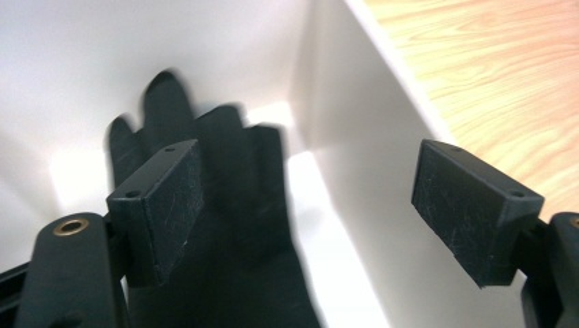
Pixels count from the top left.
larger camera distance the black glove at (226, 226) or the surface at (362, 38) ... The black glove at (226, 226)
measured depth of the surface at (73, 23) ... 17.0 cm
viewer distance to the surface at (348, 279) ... 23.2 cm
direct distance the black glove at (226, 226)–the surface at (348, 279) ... 10.5 cm
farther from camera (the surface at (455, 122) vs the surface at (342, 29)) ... The surface at (455, 122)
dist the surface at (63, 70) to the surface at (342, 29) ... 17.8 cm
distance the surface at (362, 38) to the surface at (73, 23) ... 16.4 cm
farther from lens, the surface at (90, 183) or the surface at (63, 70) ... The surface at (90, 183)
